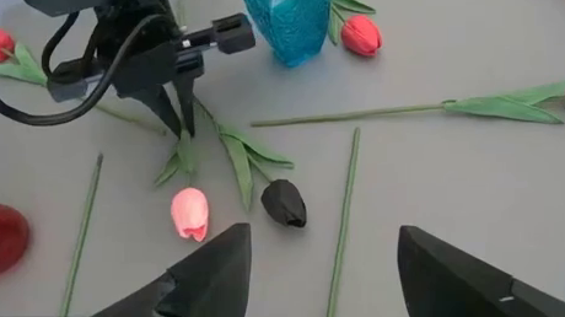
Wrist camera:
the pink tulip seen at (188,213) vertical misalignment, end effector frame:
down: 10cm
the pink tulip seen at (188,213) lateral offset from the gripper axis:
left: 10cm
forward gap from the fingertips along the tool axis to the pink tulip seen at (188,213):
21cm
